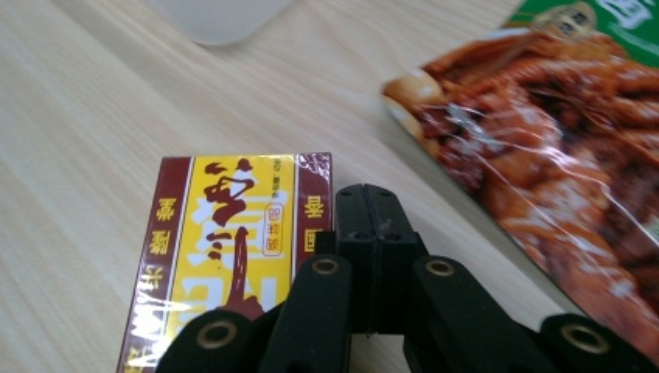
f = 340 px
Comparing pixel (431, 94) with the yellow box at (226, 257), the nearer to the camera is the yellow box at (226, 257).
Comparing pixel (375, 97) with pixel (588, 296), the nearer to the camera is pixel (588, 296).
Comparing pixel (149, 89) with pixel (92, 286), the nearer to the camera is pixel (92, 286).
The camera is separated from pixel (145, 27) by 17.4 cm.
